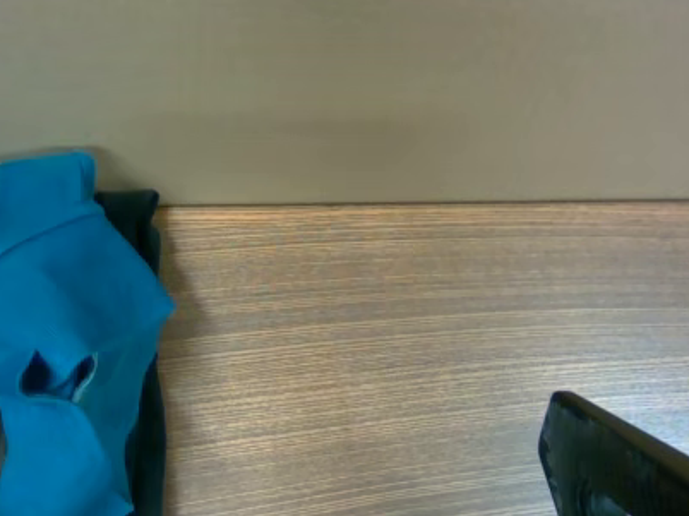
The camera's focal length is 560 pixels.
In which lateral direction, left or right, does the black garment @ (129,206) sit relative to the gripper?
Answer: Easy: left.
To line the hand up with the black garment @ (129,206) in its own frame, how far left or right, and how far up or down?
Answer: You'd move 108 mm left and 97 mm down.
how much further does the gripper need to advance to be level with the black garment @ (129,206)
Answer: 299 mm more.
